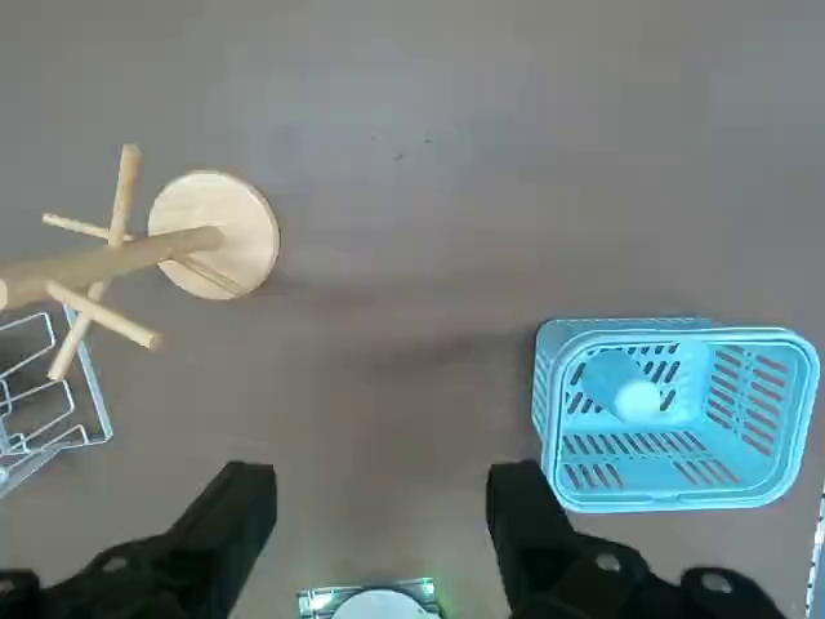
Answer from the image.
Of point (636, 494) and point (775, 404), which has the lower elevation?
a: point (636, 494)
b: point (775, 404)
b: point (775, 404)
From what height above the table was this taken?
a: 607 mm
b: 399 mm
a: 607 mm
